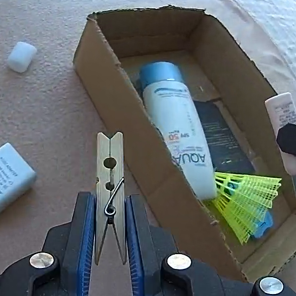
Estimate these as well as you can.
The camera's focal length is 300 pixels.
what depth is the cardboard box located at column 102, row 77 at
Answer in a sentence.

That's 9.6 inches.

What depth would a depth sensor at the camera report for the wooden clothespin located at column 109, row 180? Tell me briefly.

Looks like 5.2 inches.

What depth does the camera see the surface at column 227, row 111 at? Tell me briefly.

About 13.9 inches from the camera.

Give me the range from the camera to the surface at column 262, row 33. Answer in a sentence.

The surface at column 262, row 33 sits about 20.5 inches away.

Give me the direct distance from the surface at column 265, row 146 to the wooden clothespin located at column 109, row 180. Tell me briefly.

Roughly 9.8 inches in a straight line.

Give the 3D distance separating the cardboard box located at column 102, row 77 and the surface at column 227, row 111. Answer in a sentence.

My estimate is 6.8 inches.

